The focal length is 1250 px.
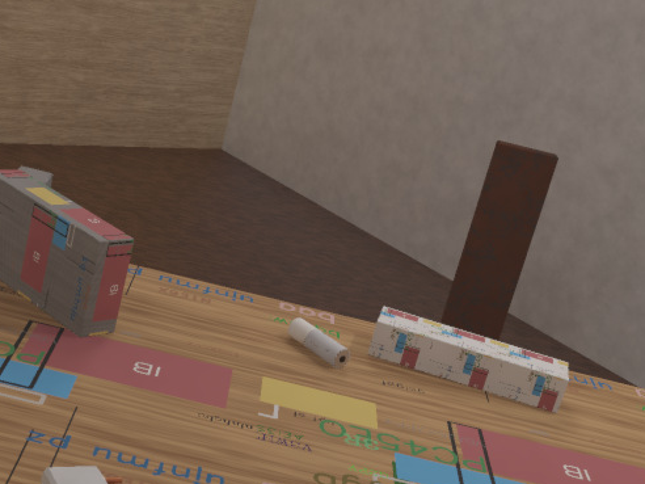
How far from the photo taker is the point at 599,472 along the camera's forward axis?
44.38 inches

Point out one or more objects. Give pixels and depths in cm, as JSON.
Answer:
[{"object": "box", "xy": [51, 252], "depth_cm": 112.9}, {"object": "battery", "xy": [319, 342], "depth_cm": 120.3}]

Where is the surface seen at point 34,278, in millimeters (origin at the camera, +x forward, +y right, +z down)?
(1149, -267, 34)

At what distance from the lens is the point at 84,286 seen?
1.10 metres

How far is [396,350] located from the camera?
1242 mm

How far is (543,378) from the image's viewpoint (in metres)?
1.22

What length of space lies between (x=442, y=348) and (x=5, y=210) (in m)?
0.44

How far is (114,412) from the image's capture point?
0.99 meters

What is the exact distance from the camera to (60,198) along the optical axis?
1164 millimetres

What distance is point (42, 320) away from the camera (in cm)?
112.5

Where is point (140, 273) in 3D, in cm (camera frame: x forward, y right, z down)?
(129.9, -19.0, 3.3)

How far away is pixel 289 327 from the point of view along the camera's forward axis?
123.2 cm
